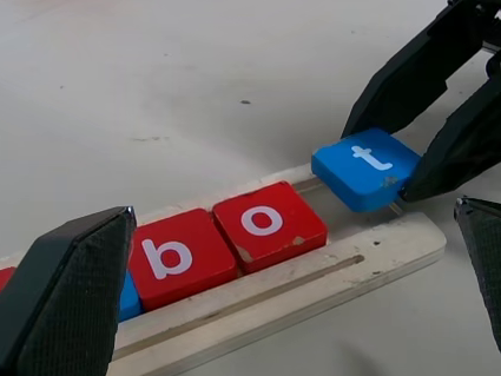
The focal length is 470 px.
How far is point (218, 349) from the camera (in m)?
0.136
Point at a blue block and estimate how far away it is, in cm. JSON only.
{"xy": [364, 169], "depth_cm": 16.5}
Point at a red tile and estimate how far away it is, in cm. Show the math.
Location: (270, 228)
Edges: (227, 241), (311, 208)
Apparent size = sqrt((311 - 227)**2 + (241 - 208)**2) = 90 px
Real size ~ 3.3 cm
Depth = focal length * real size / apparent size = 470 * 3.3 / 90 = 17.2 cm
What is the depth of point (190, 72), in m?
0.273
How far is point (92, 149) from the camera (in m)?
0.214
